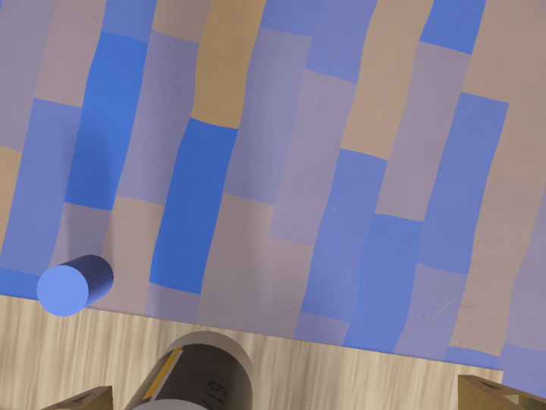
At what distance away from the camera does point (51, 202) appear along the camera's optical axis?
179 millimetres

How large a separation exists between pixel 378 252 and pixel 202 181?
0.086 metres

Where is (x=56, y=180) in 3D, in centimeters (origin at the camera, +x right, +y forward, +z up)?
(-9.9, 17.8, 1.1)

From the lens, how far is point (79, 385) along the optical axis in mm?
182

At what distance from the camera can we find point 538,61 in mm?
173

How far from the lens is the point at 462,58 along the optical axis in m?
0.173

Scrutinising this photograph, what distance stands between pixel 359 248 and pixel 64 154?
141mm

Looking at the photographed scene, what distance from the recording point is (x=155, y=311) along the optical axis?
0.180 meters

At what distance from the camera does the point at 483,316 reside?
0.178m

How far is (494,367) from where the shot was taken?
0.179 meters

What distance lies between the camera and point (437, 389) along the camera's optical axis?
180 millimetres

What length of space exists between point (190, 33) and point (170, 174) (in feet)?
0.208

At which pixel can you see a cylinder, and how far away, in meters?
(74, 285), 0.156 meters

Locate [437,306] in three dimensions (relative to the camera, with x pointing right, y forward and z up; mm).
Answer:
(75, 178, -46)

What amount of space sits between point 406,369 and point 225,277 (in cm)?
9.3
